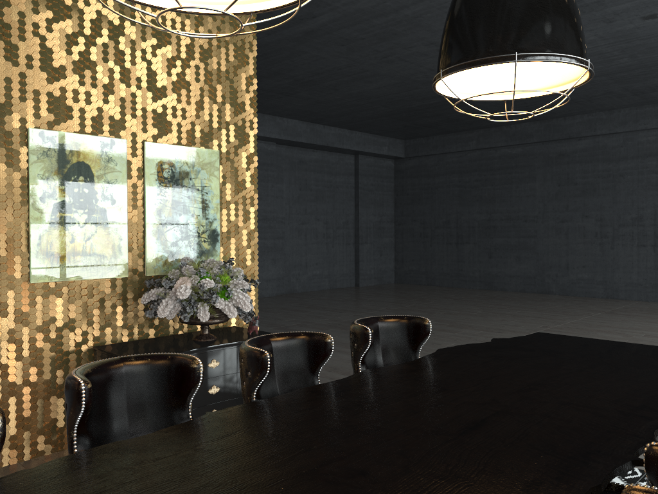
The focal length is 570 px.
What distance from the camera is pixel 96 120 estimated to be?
4290 mm

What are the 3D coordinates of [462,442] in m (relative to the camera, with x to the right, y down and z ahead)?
(0.41, 0.62, 1.76)

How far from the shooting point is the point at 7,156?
386cm

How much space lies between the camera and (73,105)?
4.17 meters

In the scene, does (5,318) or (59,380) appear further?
(59,380)

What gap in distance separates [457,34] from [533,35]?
11.0 inches

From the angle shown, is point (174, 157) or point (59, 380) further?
point (174, 157)

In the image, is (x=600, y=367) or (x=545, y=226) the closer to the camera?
(x=600, y=367)

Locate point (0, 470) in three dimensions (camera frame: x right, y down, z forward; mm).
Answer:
(-2183, 1524, 3792)

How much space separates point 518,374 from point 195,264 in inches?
108

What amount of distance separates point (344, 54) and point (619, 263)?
27.6 ft

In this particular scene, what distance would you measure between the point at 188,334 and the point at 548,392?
318 centimetres

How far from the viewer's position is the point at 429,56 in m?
8.96

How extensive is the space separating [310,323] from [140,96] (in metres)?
6.01

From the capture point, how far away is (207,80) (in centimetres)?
499

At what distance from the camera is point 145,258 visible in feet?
15.0

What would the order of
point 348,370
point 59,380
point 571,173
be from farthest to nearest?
point 571,173 > point 348,370 > point 59,380

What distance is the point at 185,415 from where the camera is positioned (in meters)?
2.22

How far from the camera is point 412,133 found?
15.9m

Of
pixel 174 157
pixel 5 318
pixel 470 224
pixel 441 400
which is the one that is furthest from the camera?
pixel 470 224

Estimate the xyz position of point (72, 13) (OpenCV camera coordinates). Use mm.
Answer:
(-1873, -1666, 4167)

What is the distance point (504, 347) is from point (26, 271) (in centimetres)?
320

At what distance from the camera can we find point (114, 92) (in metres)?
4.40
